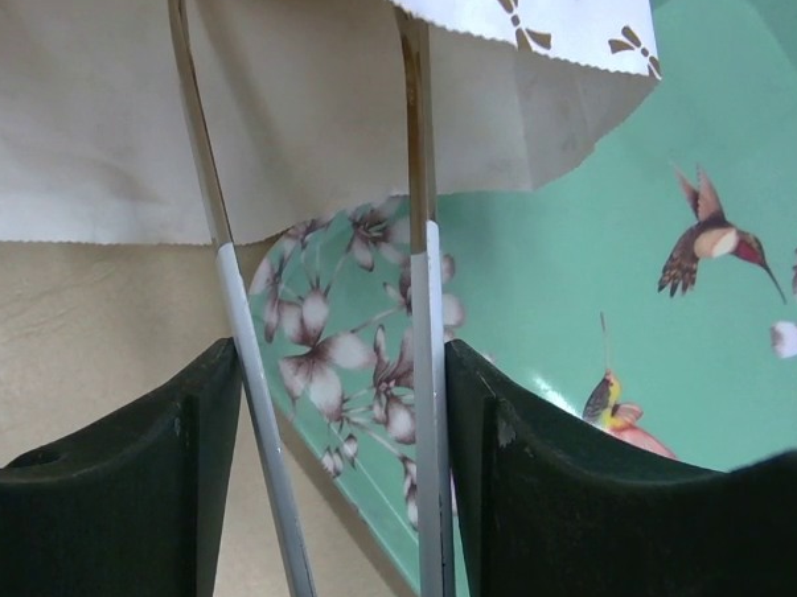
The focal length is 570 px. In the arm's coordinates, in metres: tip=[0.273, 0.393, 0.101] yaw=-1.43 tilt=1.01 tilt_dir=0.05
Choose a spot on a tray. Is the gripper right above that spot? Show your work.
Tray: at (763, 112)
Going straight down, the gripper lands at: (313, 353)
Gap right in the picture ~ 0.217 m
Gap up in the picture ~ 0.116 m
Picture right, in the arm's axes = (cos(yaw), sin(yaw)) = (cos(-1.43), sin(-1.43)) = (0.140, -0.990)
Picture up, in the arm's axes = (-sin(yaw), cos(yaw)) = (0.990, 0.140)
Move = gap right * picture right + gap up * picture up = 0.217 * (0.140, -0.990) + 0.116 * (0.990, 0.140) = (0.145, -0.199) m
Goal = tip + move = (0.273, 0.393) + (0.145, -0.199) = (0.418, 0.194) m
Length of the move = sqrt(0.145**2 + (-0.199)**2) = 0.246 m
Lined up (within 0.02 m)? 0.246 >= 0.02, so no
